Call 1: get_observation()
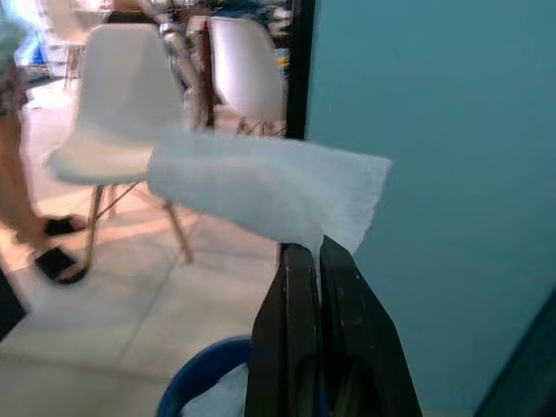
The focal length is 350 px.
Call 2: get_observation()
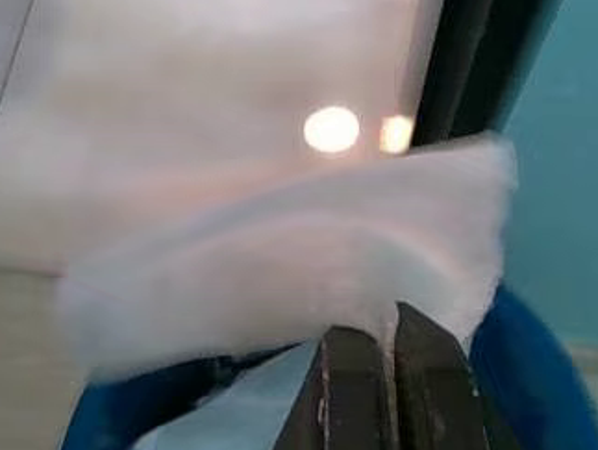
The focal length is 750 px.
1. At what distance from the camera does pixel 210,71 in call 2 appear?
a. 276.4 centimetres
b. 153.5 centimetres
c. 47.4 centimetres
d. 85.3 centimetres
d.
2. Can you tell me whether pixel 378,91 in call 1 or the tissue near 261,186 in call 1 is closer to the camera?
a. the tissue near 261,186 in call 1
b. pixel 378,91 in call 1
a.
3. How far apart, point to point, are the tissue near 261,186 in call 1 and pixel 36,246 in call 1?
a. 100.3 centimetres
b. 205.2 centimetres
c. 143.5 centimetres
c.
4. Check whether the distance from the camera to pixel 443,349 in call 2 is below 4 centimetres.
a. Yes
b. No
b.
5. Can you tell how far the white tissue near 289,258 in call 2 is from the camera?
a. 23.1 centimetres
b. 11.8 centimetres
b.
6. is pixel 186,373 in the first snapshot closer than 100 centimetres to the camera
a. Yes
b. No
a.
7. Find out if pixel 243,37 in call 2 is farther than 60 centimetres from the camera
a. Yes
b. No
a.
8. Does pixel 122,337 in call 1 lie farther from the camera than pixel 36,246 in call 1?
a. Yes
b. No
b.
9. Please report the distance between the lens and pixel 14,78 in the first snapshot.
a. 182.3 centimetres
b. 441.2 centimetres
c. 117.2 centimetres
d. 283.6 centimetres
c.
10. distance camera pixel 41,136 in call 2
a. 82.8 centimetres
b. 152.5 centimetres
a.
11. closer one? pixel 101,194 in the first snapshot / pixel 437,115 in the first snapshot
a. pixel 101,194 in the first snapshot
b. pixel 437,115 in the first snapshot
b.
